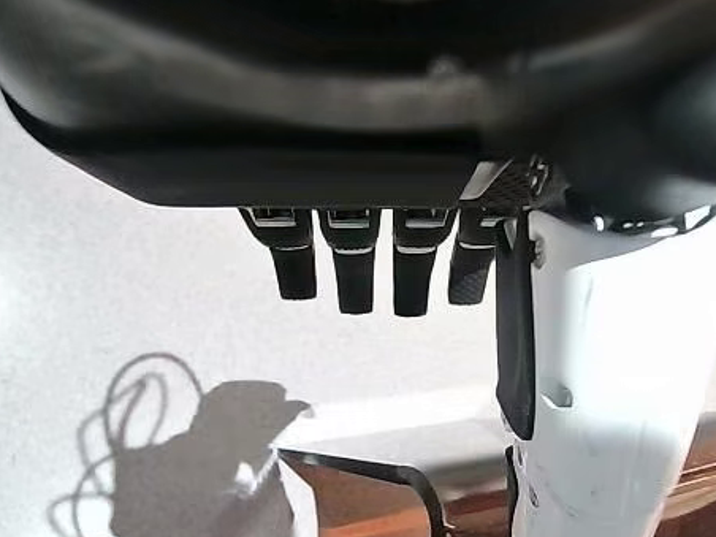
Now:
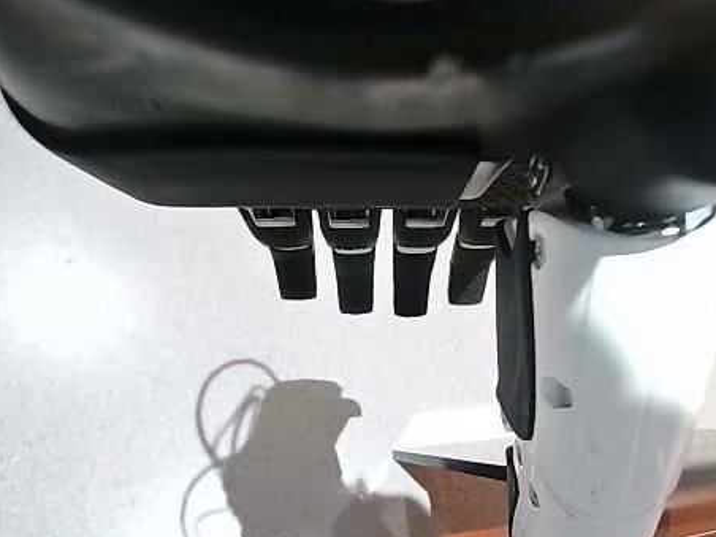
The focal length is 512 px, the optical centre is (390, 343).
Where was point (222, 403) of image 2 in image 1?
[89, 402]
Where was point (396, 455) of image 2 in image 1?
[284, 454]
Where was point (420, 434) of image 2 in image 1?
[305, 430]
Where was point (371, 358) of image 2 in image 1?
[256, 354]
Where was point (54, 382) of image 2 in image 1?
out of view
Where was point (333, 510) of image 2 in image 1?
[211, 510]
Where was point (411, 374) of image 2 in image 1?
[297, 370]
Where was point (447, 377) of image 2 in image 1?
[334, 373]
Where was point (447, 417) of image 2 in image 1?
[333, 412]
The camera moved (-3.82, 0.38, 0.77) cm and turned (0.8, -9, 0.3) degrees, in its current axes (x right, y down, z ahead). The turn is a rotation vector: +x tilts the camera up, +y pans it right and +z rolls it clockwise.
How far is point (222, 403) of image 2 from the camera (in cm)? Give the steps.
Match in image 1: (89, 402)
Lens distortion: small
With the camera's turn undone = (89, 402) rotated by (-0.8, 9, -0.3) degrees = (189, 406)
Disparity in x = 189 - 222 = -33 px
Pixels from centre = 189 - 390 = -201 px
Depth = (focal length * move right - pixels from centre * move ahead) / disparity = (512 * (-3.82) - (-201) * 0.77) / (-33) = (-1955.84 - (-154.77)) / (-33) = -1801.07 / (-33) = 54.6 cm
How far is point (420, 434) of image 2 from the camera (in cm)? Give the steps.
Match in image 1: (305, 430)
Lens distortion: small
With the camera's turn undone = (305, 430) rotated by (-0.8, 9, -0.3) degrees = (387, 436)
Disparity in x = 387 - 420 = -33 px
Pixels from centre = 387 - 390 = -3 px
Depth = (focal length * move right - pixels from centre * move ahead) / disparity = (512 * (-3.82) - (-3) * 0.77) / (-33) = (-1955.84 - (-2.31)) / (-33) = -1953.53 / (-33) = 59.2 cm
